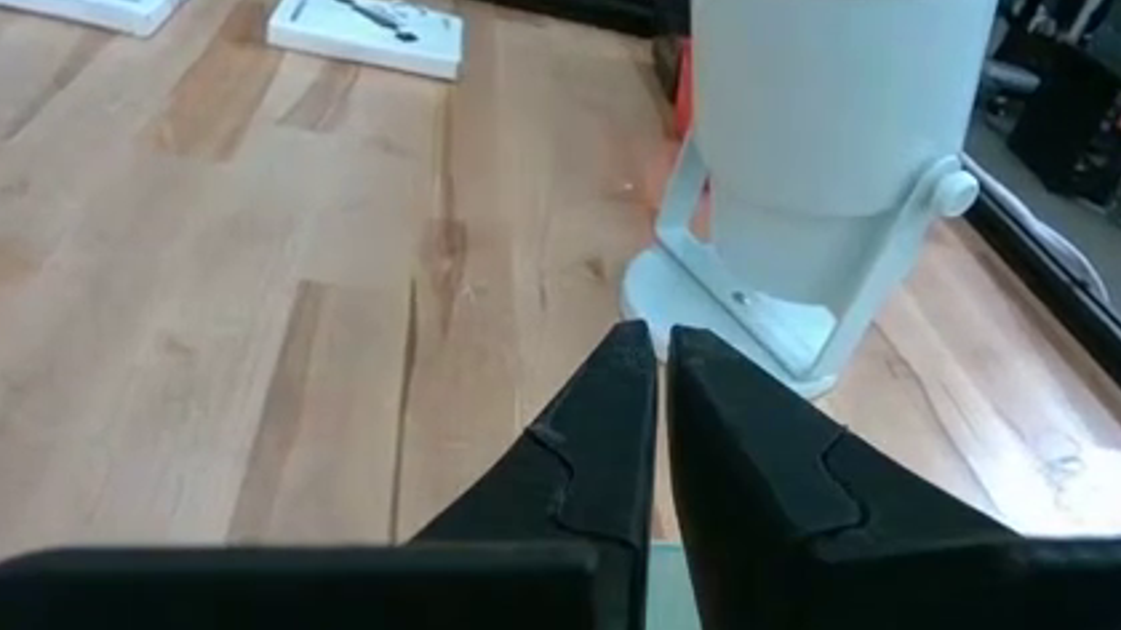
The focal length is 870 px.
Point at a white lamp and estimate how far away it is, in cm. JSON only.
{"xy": [844, 14], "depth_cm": 25.8}
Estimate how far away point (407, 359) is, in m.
0.32
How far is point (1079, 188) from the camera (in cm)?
334.0
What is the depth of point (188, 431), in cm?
26.8
